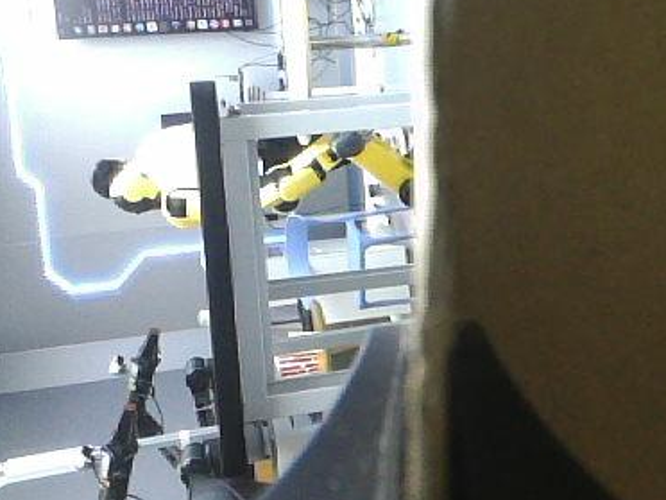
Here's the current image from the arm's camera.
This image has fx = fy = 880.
The camera sees the surface at (77, 422) at a depth of 5.69 m.
The surface at (265, 352) appears at a camera distance of 2.00 m.
Of the surface at (108, 51) and the surface at (292, 384), the one nearer the lens is the surface at (292, 384).
Comparing the surface at (145, 174) with the surface at (265, 454), the nearer to the camera is the surface at (265, 454).
The estimated depth of the surface at (86, 131) from the camera is 5.67 m.
